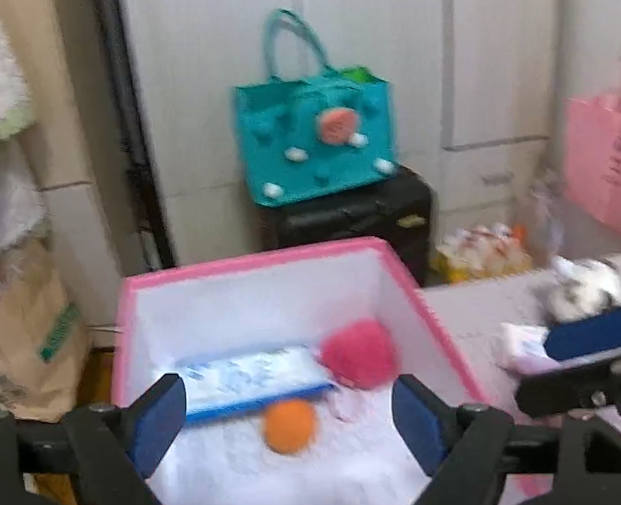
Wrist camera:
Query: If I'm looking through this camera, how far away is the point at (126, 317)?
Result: approximately 322 mm
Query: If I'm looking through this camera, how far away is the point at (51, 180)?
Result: approximately 1059 mm
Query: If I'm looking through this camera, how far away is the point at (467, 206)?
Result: approximately 1305 mm
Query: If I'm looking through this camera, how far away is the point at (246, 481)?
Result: approximately 325 mm
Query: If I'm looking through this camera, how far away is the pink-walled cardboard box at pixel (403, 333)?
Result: approximately 363 mm
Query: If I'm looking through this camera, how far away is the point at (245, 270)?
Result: approximately 375 mm
